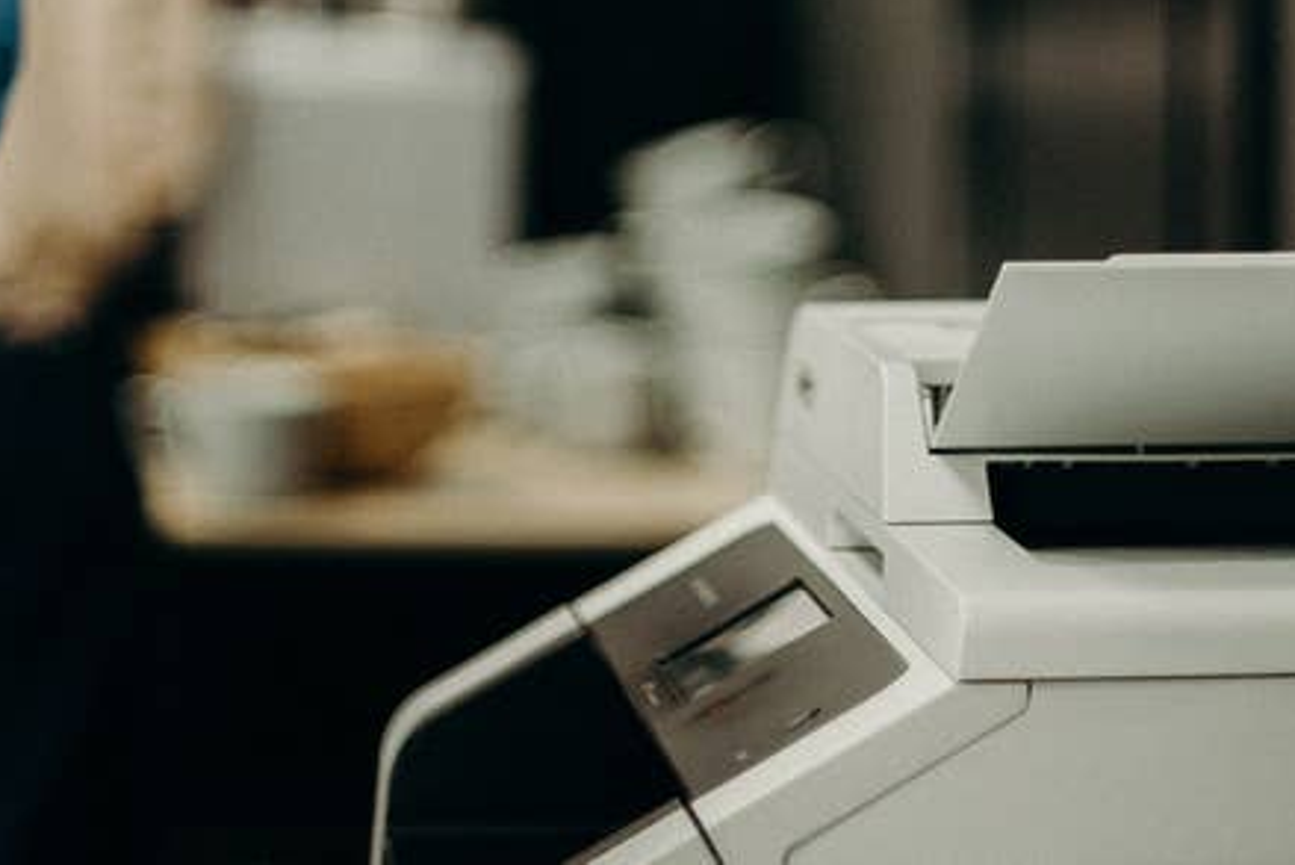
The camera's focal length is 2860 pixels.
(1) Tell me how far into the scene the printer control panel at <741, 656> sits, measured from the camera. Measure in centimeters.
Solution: 89.7 centimeters
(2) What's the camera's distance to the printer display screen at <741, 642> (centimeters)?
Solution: 91.2 centimeters
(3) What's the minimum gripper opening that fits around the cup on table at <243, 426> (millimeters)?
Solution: 79 millimeters
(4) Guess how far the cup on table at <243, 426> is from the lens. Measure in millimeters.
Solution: 1554 millimeters
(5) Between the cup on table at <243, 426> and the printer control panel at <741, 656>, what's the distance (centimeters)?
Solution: 68.7 centimeters
